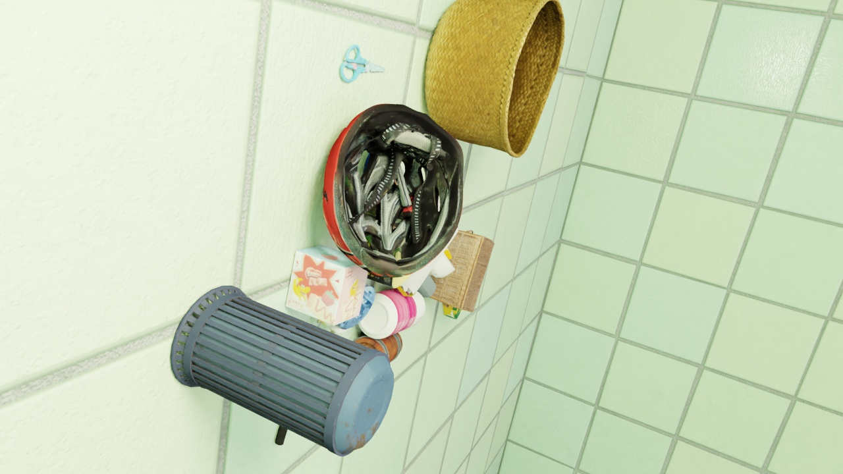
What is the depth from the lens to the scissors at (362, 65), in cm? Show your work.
Edge pixels: (351, 45), (382, 72)
Actual size across the view ≈ 6.4 cm
Apparent size = √((382 − 351)² + (72 − 45)²) = 41 px
Focal length ≈ 600 px
Depth = focal length × actual size ÷ apparent size = 600 × 6.4 ÷ 41 = 93.7 cm
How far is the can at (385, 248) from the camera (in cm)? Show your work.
Edge pixels: (396, 201), (390, 285)
Actual size across the view ≈ 14.8 cm
Apparent size = √((396 − 390)² + (285 − 201)²) = 84 px
Depth = focal length × actual size ÷ apparent size = 600 × 14.8 ÷ 84 = 105.7 cm
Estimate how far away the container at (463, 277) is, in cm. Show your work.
Edge pixels: (472, 233), (450, 306)
Actual size across the view ≈ 19.0 cm
Apparent size = √((472 − 450)² + (306 − 233)²) = 76 px
Depth = focal length × actual size ÷ apparent size = 600 × 19.0 ÷ 76 = 150.0 cm
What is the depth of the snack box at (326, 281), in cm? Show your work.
Edge pixels: (290, 277), (363, 292)
Actual size across the view ≈ 11.7 cm
Apparent size = √((363 − 290)² + (292 − 277)²) = 75 px
Depth = focal length × actual size ÷ apparent size = 600 × 11.7 ÷ 75 = 93.6 cm
